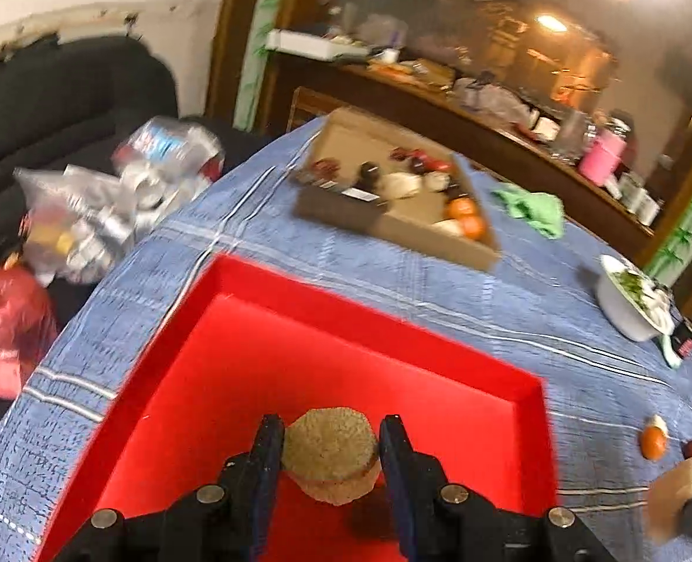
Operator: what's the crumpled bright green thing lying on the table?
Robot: it looks like a green cloth or rag.
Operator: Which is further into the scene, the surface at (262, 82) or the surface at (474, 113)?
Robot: Farther: the surface at (262, 82)
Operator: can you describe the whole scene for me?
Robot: a gripper is holding a round tan object over a red tray on a covered table. behind it are a cardboard box with small round items in it and a white bowl off to the right. there's a dark seat with plastic bags on the left and a cluttered wooden shelf in the background.
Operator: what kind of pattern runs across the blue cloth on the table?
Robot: thin white stripes
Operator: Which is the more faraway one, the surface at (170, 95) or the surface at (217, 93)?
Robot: The surface at (217, 93), it's more distant.
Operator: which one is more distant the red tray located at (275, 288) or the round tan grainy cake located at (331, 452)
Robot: The red tray is deeper.
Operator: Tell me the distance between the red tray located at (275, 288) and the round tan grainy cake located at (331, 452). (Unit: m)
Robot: Straight line: 0.127 meters.
